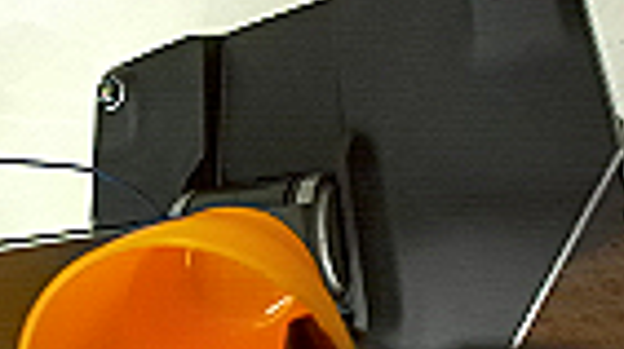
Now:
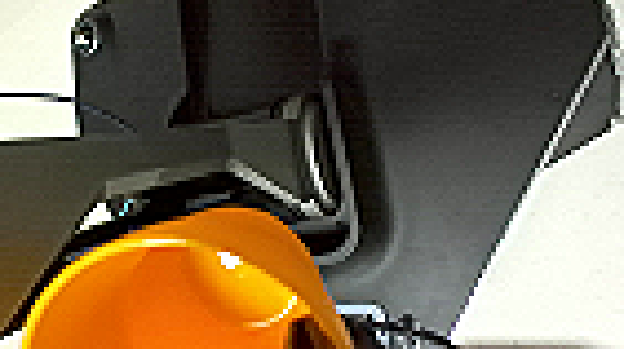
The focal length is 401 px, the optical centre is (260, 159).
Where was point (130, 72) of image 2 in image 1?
[150, 131]
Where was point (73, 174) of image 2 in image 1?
hidden
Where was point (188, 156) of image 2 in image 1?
hidden
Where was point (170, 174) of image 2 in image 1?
hidden
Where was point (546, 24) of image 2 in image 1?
[560, 132]
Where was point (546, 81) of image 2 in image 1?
[560, 187]
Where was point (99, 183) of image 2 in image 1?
hidden
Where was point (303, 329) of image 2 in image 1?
on the gripper
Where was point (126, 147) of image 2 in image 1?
hidden
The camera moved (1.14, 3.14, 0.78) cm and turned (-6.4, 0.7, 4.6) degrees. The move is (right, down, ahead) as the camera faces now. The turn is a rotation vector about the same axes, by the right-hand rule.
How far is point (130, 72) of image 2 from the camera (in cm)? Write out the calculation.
Match in image 1: (150, 131)
Lens distortion: small
With the camera's turn undone = (150, 131) rotated by (6.4, -0.7, -4.6) degrees = (140, 95)
Disparity in y = 95 - 72 = 23 px
Pixels from centre = 95 - 159 = -64 px
Depth = (focal length * move down - pixels from centre * move ahead) / disparity = (401 * 3.14 - (-64) * 0.78) / 23 = (1259.14 - (-49.92)) / 23 = 1309.06 / 23 = 56.9 cm
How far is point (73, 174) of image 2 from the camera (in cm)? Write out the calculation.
Match in image 1: hidden, so can't triangulate
Estimated depth ≈ 17.8 cm
